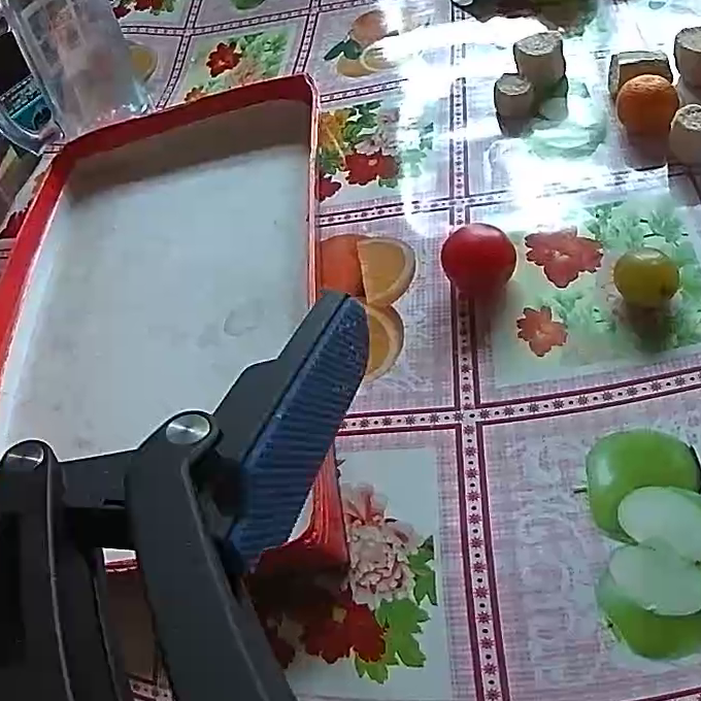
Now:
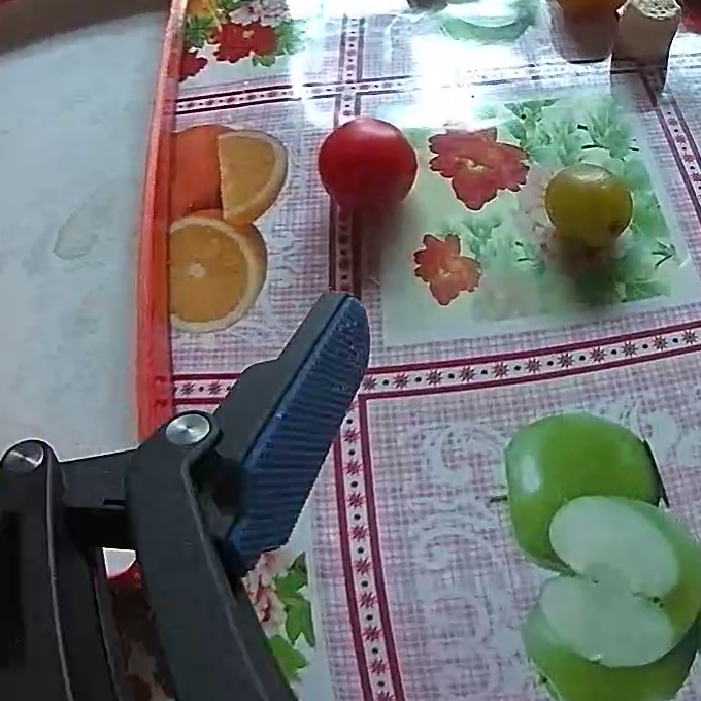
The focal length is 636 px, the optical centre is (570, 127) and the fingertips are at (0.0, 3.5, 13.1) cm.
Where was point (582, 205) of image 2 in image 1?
[639, 276]
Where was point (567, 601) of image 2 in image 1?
[630, 564]
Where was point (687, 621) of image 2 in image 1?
out of view
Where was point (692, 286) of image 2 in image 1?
out of view
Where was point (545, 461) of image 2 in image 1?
[615, 462]
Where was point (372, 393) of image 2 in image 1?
[486, 420]
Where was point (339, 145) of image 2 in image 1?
[456, 245]
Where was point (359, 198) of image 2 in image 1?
[473, 283]
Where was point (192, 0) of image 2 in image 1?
[321, 135]
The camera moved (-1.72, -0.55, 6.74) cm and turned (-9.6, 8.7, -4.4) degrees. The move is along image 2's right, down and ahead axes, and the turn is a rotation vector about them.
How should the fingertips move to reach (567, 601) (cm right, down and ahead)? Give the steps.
In image 1: (630, 564)
Lens distortion: significant, but it mostly cancels in the depth
Corrected for the turn = (630, 564) rotated by (9.6, -8.7, 4.4) degrees = (505, 422)
Shift in y = 422 - 601 = -179 px
Pixels from centre = 422 - 127 = 295 px
Depth = (focal length * move down - pixels from centre * move ahead) / shift = (636 * (-0.55) - 295 * 6.74) / (-179) = (-349.8 - 1988.3) / (-179) = -2338.1 / (-179) = 13.1 cm
Right of the camera ~ -0.1 cm
Down from the camera ~ 12.3 cm
From the fingertips = (right, down, depth) - fingertips = (-0.1, 12.3, 13.1) - (0.0, 3.5, 13.1) = (-0.1, 8.8, 0.0) cm
Between the fingers? no
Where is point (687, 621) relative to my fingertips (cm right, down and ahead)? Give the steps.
In image 1: out of view, so can't triangulate
Depth by eye ~ 12.3 cm
Right of the camera ~ 3.0 cm
Down from the camera ~ 12.5 cm
From the fingertips = (right, down, depth) - fingertips = (3.0, 12.5, 12.3) - (0.0, 3.5, 13.1) = (3.0, 9.0, -0.8) cm
Between the fingers? no
